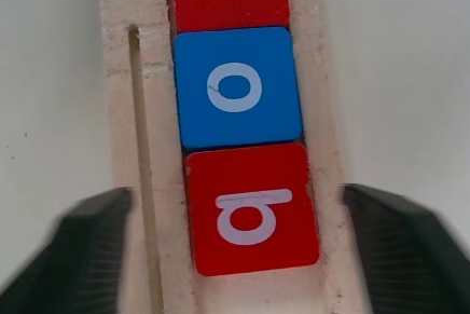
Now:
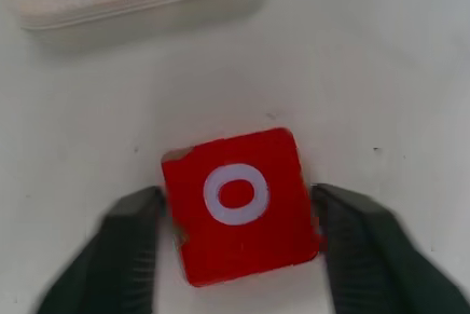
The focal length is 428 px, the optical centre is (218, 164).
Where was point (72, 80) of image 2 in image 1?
out of view
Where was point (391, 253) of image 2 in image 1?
on the gripper
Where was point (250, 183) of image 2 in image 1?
moved
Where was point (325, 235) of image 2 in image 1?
on the gripper
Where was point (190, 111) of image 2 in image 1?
out of view
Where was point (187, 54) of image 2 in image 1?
out of view
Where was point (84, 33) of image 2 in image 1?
out of view
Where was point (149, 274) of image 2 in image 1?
on the gripper
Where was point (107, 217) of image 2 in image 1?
on the gripper
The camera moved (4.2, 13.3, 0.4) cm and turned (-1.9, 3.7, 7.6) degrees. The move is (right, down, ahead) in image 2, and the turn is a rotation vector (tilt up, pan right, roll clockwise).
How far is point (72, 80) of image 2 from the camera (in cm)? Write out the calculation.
In image 1: out of view, so can't triangulate
Estimated depth ≈ 11.0 cm
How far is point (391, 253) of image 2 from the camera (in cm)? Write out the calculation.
In image 1: it moves with the camera, so can't triangulate
Estimated depth ≈ 7.0 cm
